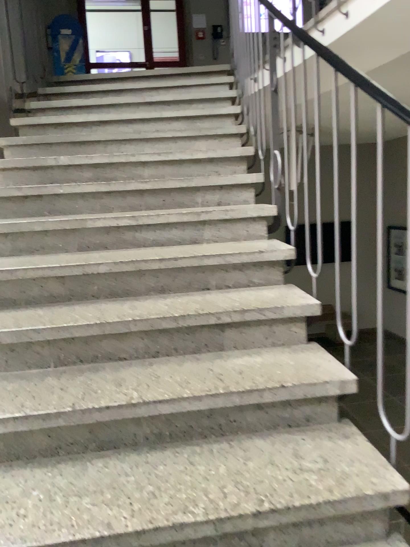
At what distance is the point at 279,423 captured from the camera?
4.53ft

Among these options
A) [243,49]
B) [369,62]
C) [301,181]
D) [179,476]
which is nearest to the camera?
[179,476]

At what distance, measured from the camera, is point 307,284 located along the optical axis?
6.11 ft

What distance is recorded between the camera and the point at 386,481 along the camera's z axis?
114 centimetres

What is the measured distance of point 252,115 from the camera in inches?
110

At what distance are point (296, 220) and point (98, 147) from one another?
1561 millimetres

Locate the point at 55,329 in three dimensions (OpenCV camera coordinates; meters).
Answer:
(-0.51, 0.21, 1.55)

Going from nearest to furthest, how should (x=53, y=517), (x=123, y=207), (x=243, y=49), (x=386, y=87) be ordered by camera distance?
(x=53, y=517) → (x=123, y=207) → (x=243, y=49) → (x=386, y=87)

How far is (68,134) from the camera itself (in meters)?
3.03

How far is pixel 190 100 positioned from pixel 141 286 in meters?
2.07

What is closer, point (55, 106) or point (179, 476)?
point (179, 476)

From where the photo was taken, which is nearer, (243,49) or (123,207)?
(123,207)

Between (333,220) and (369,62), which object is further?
(369,62)

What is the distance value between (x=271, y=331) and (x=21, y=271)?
1014mm

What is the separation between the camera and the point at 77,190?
240 centimetres

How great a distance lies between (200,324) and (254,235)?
70cm

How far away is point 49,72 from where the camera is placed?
4.16 meters

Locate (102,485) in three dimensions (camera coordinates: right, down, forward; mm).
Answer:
(-263, 562, 1169)

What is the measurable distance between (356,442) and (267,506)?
39 cm

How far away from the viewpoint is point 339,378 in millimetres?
1380

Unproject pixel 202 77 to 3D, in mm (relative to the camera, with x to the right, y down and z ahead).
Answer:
(-10, -1639, 3889)

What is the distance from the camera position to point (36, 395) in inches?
53.1

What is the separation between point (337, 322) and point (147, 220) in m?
1.05
